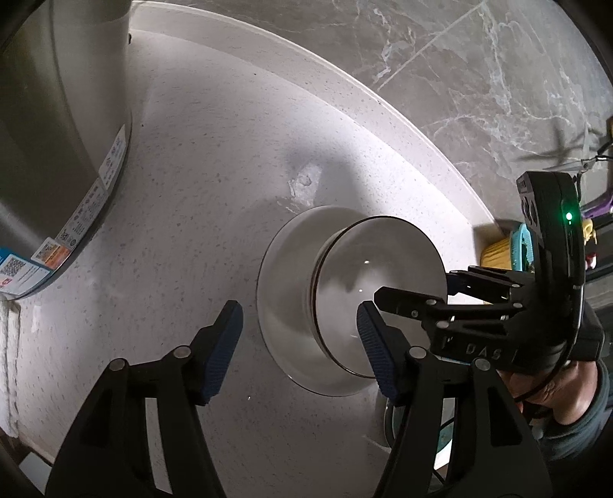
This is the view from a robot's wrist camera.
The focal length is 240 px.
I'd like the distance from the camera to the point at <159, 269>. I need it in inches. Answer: 8.0 inches
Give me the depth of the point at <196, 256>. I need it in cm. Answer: 22.6 centimetres
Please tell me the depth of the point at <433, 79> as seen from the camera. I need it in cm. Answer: 28.5 centimetres
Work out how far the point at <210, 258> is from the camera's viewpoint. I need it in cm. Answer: 23.2 centimetres
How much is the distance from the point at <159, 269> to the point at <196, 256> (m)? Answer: 0.042 metres
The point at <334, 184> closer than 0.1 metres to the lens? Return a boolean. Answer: False
